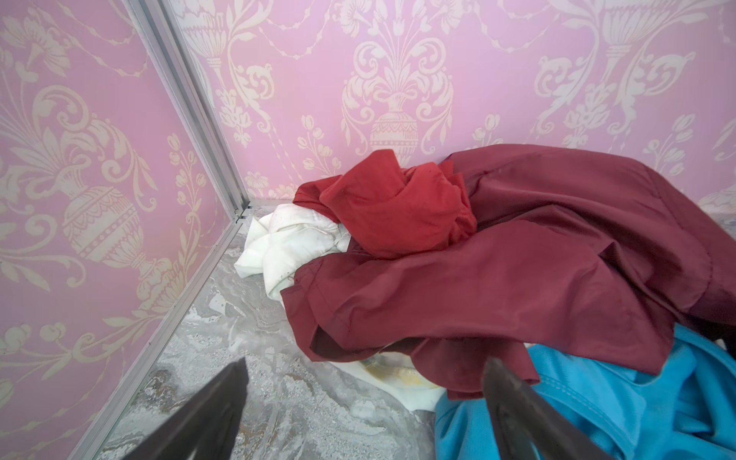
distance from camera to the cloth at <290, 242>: 35 cm
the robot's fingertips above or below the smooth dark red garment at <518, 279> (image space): below
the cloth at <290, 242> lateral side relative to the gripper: left
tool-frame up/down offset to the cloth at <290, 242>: down: 9 cm
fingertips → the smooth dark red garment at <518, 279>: 18 cm
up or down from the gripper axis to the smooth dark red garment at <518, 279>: down
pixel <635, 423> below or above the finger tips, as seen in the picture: below
